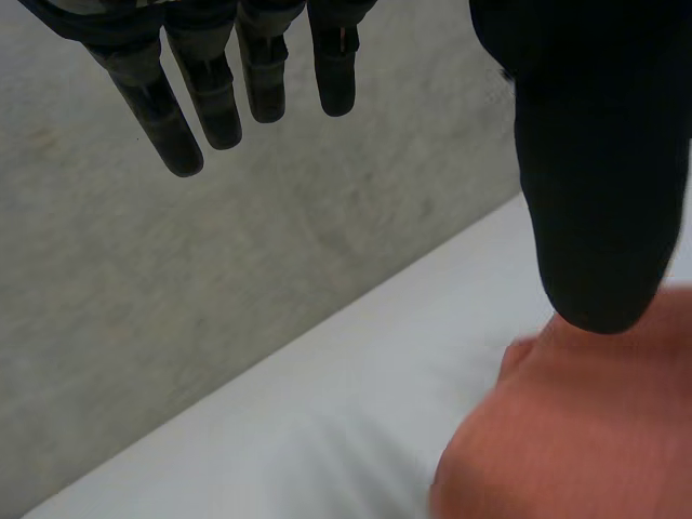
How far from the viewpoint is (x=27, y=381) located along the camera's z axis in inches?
21.79

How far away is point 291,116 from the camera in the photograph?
651 mm

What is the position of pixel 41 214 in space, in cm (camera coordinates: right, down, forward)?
(-39.8, -6.3, 54.8)

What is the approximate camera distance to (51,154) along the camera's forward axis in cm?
54.8

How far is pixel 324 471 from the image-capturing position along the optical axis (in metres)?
0.338

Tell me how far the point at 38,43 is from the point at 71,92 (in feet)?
0.216

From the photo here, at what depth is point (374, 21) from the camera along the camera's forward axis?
687mm

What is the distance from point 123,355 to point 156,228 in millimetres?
183

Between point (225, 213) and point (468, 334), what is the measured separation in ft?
1.279

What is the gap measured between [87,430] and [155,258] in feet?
0.832

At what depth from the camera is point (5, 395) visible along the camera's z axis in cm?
54.7

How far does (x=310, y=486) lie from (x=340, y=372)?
0.163 m

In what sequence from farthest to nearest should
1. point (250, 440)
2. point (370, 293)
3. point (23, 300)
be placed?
point (370, 293), point (23, 300), point (250, 440)

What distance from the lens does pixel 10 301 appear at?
542 mm

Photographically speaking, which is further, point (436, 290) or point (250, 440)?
point (436, 290)

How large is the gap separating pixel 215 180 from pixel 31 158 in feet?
0.748

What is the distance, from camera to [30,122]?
53.8cm

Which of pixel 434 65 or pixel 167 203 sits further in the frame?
pixel 434 65

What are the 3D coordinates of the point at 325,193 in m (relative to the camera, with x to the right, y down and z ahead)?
(-0.033, -0.112, 0.677)

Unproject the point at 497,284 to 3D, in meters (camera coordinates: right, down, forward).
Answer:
(0.178, 0.026, 0.500)

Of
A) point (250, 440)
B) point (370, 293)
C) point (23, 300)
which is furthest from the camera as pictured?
point (370, 293)

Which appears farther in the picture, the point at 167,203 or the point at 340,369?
the point at 167,203

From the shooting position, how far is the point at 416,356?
1.435ft
